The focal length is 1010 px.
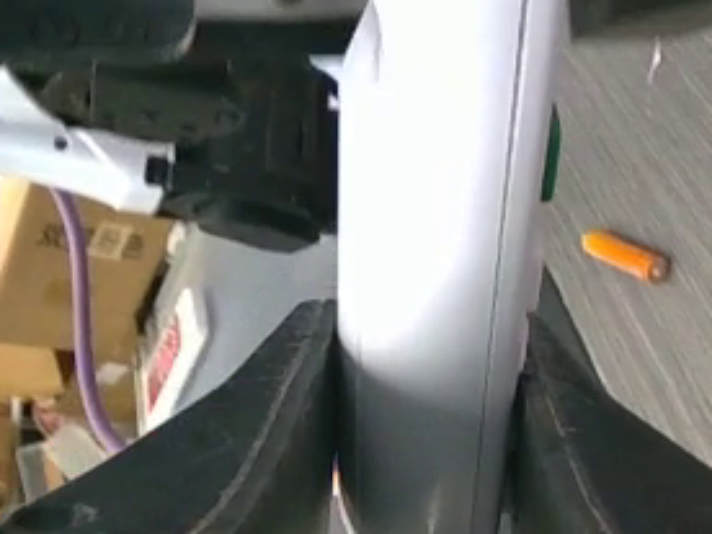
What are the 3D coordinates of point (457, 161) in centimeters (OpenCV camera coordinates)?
(0.9, -1.0, 9.3)

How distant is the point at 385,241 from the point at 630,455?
0.032 m

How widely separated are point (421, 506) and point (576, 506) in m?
0.041

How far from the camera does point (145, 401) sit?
980 mm

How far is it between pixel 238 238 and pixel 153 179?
0.051 meters

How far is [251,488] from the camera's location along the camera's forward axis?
0.266 ft

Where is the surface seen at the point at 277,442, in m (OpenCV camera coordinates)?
(-0.007, 0.016, 0.092)

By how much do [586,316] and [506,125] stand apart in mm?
318

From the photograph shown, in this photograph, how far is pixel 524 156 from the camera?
0.092m

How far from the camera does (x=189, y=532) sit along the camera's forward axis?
69mm

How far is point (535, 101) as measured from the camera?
0.295 ft

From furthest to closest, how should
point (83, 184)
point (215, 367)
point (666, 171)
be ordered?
1. point (215, 367)
2. point (83, 184)
3. point (666, 171)

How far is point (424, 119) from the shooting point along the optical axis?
0.304 feet

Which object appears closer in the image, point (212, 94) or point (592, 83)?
point (212, 94)

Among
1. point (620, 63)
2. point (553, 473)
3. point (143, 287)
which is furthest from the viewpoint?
point (143, 287)

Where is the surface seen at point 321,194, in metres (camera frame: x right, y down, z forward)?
(-0.015, -0.033, 0.457)

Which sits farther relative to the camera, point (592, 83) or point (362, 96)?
point (592, 83)

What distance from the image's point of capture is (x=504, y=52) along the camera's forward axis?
87mm

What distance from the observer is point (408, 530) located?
4.64 inches

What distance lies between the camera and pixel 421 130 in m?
0.093

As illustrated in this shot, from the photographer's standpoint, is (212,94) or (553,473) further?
(212,94)

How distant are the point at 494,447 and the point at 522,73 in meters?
0.043
